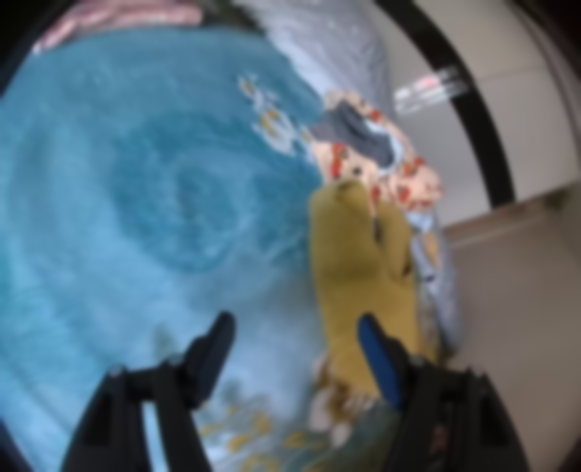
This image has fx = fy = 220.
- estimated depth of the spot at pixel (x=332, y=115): 403 mm.
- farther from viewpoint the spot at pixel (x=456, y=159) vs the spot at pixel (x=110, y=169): The spot at pixel (x=456, y=159).
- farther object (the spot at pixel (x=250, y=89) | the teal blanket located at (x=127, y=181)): The spot at pixel (x=250, y=89).
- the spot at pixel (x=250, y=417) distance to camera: 151 mm.
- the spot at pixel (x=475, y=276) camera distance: 2035 mm.
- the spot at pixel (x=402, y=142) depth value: 456 mm.
